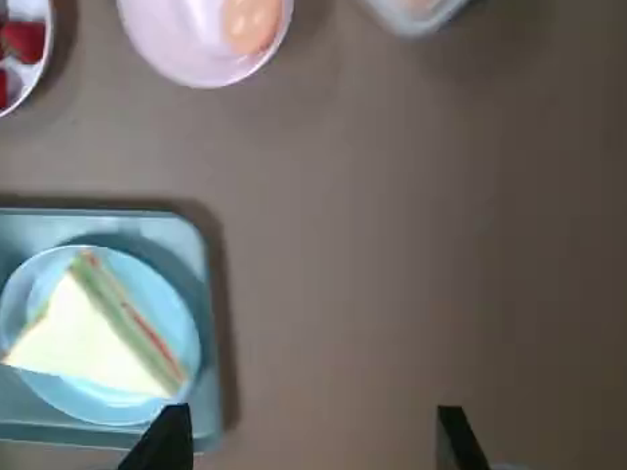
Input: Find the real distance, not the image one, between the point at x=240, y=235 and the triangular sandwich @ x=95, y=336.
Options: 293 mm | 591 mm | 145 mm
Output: 145 mm
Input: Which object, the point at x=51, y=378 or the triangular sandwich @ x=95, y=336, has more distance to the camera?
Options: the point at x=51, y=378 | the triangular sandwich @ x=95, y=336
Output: the point at x=51, y=378
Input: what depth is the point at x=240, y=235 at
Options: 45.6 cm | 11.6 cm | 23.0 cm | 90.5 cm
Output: 45.6 cm
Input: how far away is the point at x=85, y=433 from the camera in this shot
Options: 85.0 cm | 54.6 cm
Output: 54.6 cm
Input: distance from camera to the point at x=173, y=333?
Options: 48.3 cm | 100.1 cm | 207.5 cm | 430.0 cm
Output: 48.3 cm
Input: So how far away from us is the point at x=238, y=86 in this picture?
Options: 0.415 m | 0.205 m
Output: 0.415 m
